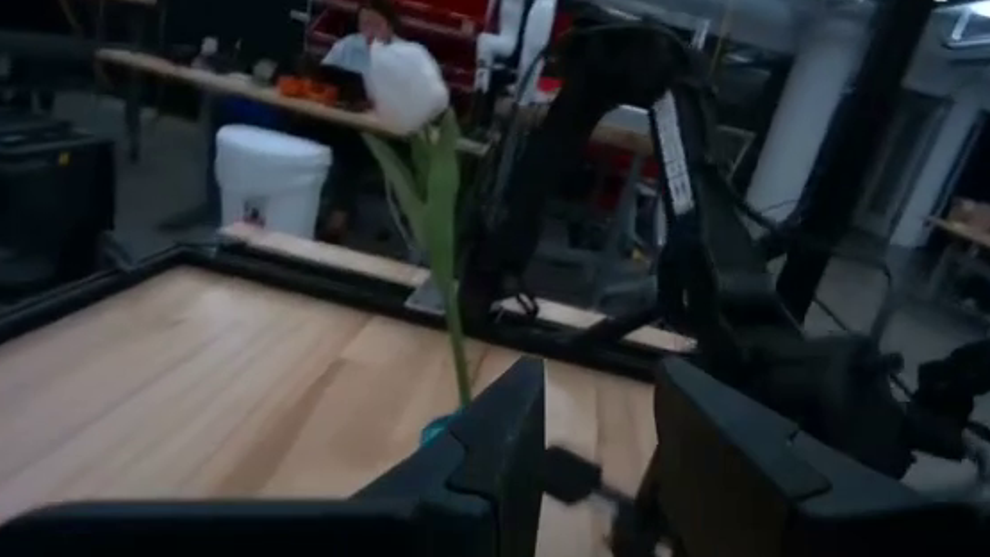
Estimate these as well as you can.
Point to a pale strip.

[671, 147]

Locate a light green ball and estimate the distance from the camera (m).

This photo doesn't show any light green ball.

